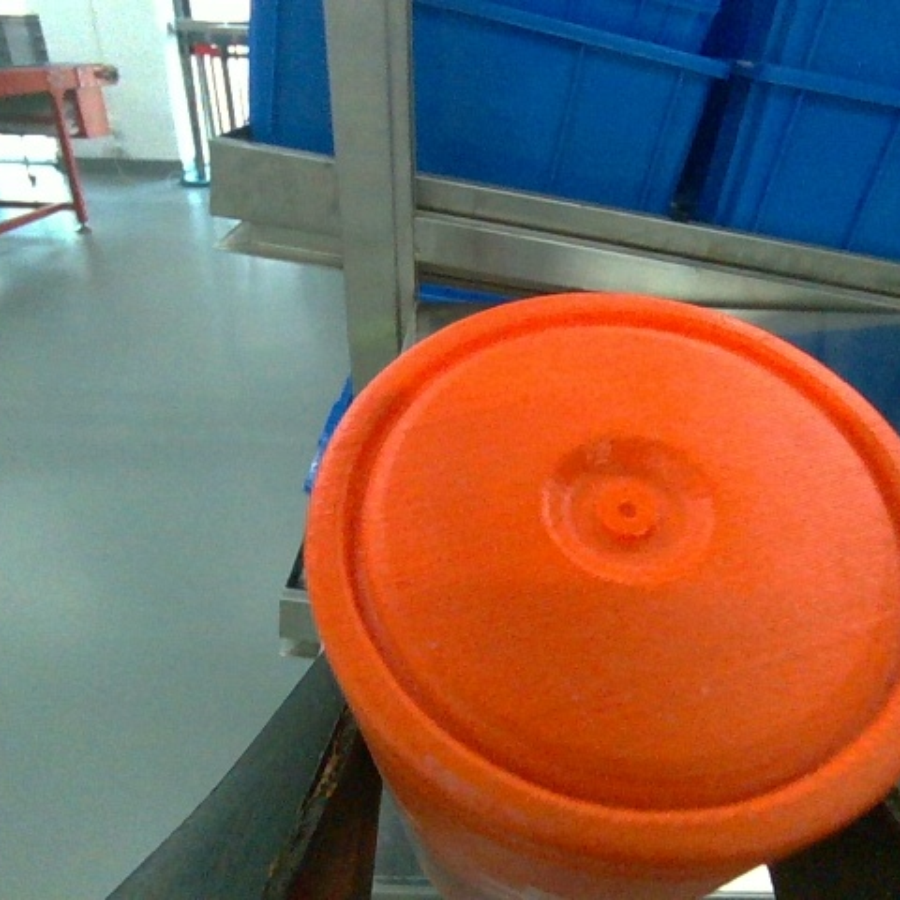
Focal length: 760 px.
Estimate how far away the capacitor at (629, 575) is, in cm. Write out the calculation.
True size ≈ 5.1 cm
Endpoints: (505, 306), (763, 864)
Size in pixels = √((763 − 505)² + (864 − 306)²) = 615 px
Distance from the camera = focal length × true size ÷ size in pixels = 760 × 5.1 ÷ 615 = 6.3 cm
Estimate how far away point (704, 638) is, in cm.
6.1
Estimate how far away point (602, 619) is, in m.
0.062
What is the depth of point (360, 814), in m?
0.077
